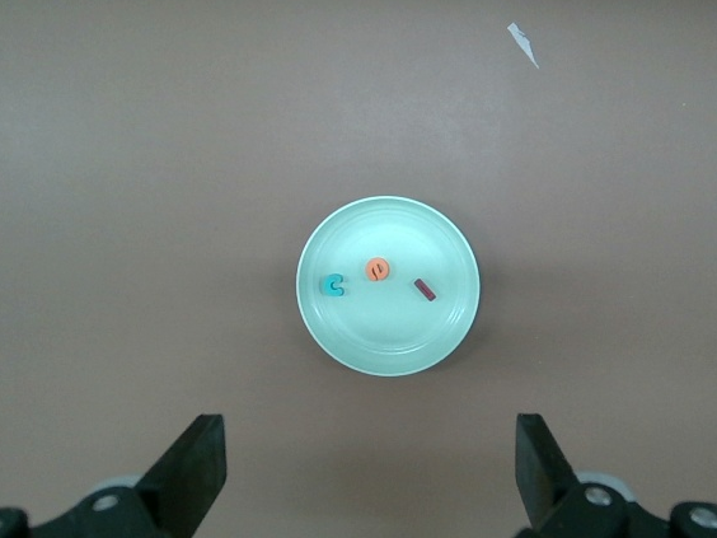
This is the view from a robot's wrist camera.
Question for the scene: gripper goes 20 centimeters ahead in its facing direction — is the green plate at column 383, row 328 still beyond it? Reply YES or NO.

YES

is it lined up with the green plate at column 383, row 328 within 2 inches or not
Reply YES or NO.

NO

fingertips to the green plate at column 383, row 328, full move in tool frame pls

1.3 centimeters left / 7.4 centimeters down / 38.6 centimeters forward

